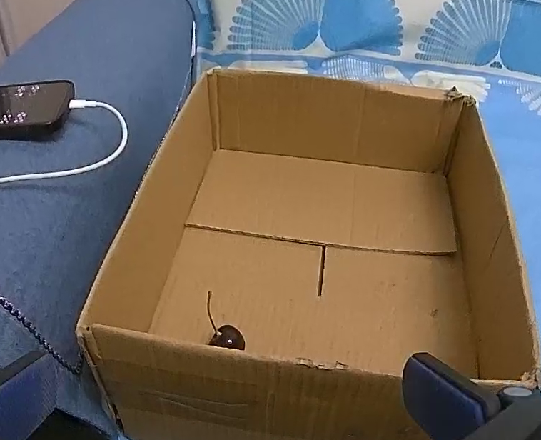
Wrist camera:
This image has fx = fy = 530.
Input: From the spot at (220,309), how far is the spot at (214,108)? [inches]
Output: 9.2 inches
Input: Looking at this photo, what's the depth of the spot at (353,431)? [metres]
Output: 0.316 metres
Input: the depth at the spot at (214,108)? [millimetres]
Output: 567 millimetres
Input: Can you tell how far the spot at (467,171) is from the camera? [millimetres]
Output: 496 millimetres
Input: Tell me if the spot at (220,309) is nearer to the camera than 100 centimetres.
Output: yes
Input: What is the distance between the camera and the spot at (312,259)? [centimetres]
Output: 48.6 centimetres
